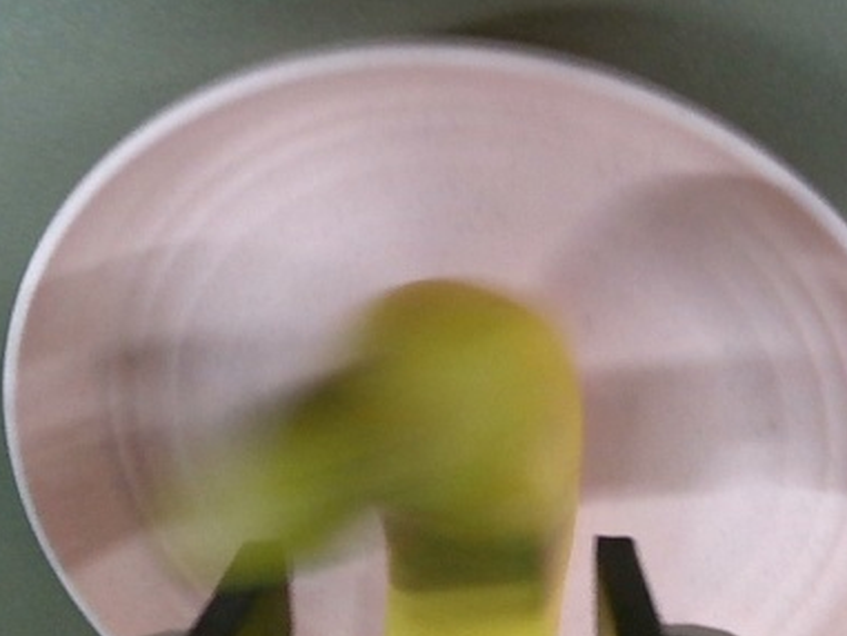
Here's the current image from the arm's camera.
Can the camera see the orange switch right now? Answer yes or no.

no

